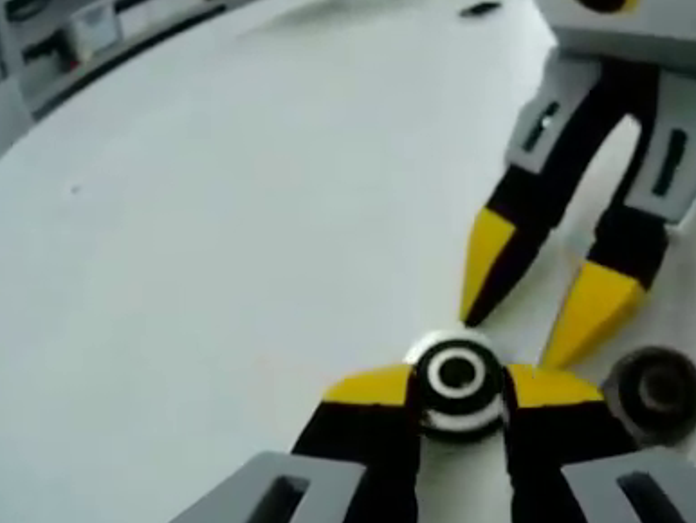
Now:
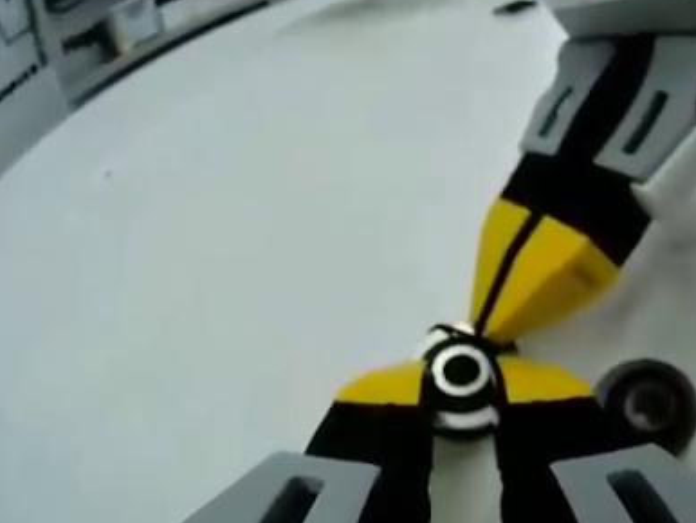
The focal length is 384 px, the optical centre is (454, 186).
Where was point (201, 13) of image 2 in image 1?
[159, 20]
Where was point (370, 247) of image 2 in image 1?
[362, 257]
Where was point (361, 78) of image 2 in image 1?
[332, 83]
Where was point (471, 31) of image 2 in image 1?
[437, 34]
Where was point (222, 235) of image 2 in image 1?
[204, 250]
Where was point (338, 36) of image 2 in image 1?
[303, 41]
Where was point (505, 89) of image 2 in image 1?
[479, 92]
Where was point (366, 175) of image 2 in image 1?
[349, 183]
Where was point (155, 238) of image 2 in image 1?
[132, 257]
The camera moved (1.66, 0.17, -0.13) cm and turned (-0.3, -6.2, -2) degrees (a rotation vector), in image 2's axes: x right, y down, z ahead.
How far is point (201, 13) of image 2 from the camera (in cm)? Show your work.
Match in image 1: (159, 20)
Lens distortion: too large to triangulate
Estimated depth ≈ 182.0 cm
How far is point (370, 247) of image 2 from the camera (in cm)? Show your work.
Match in image 1: (362, 257)
Lens distortion: small
Without the rotation = (362, 257) rotated by (0.3, 6.2, 2) degrees = (403, 251)
Parallax in x = 403 - 370 = 33 px
Pixels from centre = 403 - 454 = -51 px
Depth = (focal length * move right - pixels from centre * move ahead) / parallax = (384 * 1.66 - (-51) * (-0.13)) / 33 = (637.44 - 6.63) / 33 = 630.81 / 33 = 19.1 cm
